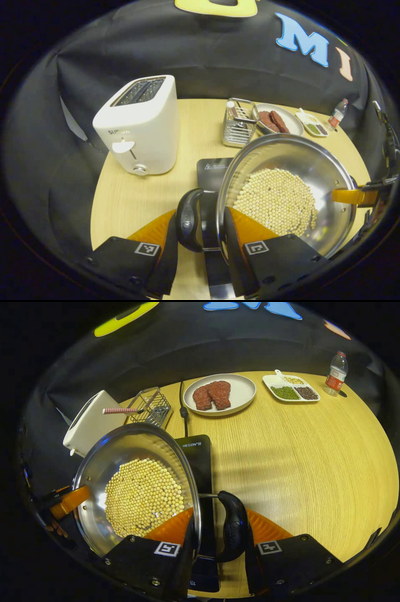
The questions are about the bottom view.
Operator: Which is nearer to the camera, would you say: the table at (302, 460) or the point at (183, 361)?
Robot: the table at (302, 460)
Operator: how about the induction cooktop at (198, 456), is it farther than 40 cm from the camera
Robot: no
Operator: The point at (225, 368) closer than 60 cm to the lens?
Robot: yes
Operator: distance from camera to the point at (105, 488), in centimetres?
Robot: 22.2 cm
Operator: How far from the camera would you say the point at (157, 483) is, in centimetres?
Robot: 20.4 cm
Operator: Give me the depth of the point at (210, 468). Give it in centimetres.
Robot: 19.4 cm
